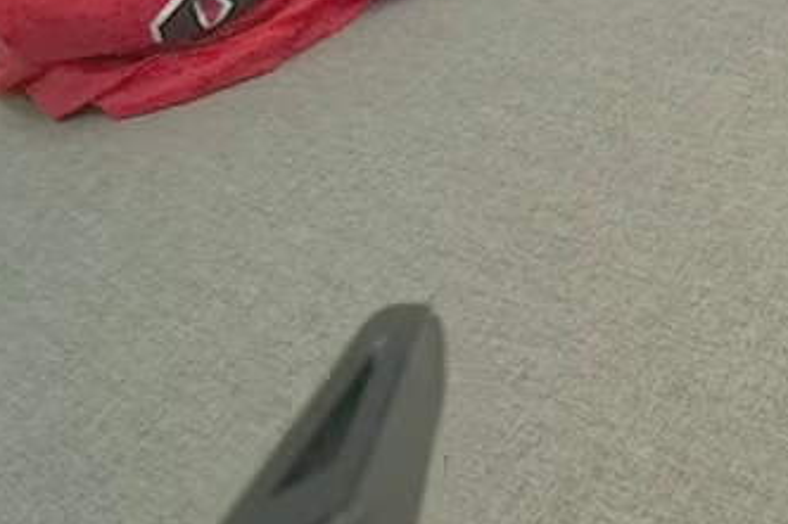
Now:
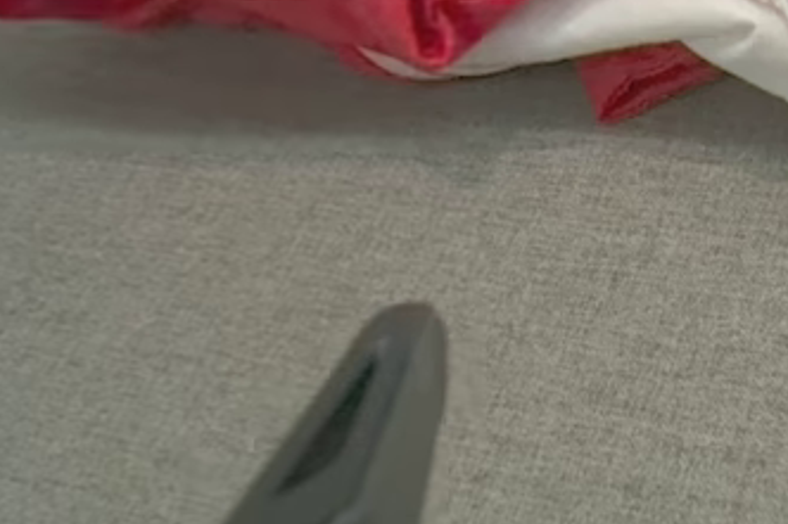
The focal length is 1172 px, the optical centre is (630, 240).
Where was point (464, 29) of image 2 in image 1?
out of view
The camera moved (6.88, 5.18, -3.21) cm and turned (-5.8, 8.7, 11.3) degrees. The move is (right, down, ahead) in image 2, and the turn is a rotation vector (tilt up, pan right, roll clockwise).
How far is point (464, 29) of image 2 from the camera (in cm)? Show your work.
Match in image 1: out of view, so can't triangulate
Depth: about 24.2 cm
